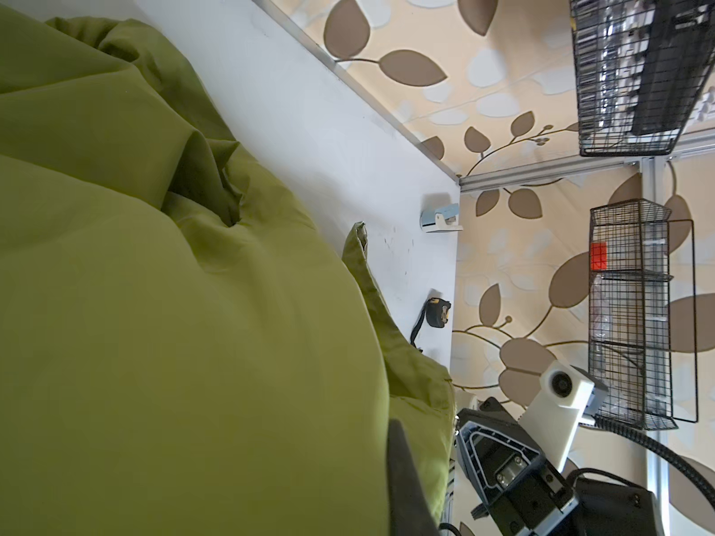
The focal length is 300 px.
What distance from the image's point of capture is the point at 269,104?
396mm

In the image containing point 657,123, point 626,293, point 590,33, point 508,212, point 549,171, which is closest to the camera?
point 590,33

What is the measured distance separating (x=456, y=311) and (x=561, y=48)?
1.994ft

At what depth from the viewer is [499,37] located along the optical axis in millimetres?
415

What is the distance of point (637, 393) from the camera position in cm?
53.3

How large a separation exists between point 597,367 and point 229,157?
25.87 inches

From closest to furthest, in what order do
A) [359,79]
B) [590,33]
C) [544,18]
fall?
[590,33] → [544,18] → [359,79]

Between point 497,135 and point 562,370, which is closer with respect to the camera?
point 562,370

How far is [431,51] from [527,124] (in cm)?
27.5

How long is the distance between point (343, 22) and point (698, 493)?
0.95 metres

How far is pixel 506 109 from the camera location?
55.6 cm

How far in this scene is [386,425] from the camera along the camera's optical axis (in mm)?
96

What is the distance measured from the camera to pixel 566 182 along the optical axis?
71.1 cm

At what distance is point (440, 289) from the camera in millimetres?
734

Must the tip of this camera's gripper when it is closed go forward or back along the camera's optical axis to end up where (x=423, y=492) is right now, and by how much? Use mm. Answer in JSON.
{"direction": "back", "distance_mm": 25}

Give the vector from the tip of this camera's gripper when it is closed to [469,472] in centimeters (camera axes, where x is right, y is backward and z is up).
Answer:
(10.2, -18.4, -13.1)

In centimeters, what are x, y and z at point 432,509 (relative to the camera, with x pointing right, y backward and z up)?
(4.1, -15.9, -12.2)

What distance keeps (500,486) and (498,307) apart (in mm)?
582

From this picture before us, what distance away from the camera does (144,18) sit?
302 millimetres

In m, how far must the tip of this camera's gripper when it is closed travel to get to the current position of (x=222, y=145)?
0.30

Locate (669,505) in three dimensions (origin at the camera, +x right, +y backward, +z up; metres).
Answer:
(0.580, -0.516, -0.413)

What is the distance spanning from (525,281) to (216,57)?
75.9 cm

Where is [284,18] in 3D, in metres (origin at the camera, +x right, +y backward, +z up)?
(-0.101, -0.426, 0.326)

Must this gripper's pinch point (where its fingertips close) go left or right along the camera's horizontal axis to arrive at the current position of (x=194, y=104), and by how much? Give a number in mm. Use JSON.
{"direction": "left", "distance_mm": 163}

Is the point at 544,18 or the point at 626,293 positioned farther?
the point at 626,293

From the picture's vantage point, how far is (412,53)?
0.46m

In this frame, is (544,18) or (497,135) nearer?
(544,18)
